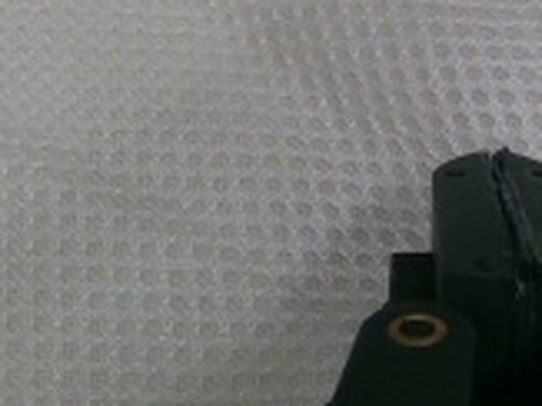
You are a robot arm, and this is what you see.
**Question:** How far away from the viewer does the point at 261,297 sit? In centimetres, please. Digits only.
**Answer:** 11.9

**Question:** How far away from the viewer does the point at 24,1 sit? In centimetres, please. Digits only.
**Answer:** 14.7

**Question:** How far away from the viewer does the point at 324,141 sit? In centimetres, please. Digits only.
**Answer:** 12.5

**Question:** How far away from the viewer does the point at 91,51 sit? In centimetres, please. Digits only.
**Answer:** 14.0

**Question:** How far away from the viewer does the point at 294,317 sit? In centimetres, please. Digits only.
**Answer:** 11.3

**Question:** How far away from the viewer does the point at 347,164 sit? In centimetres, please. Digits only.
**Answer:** 12.3

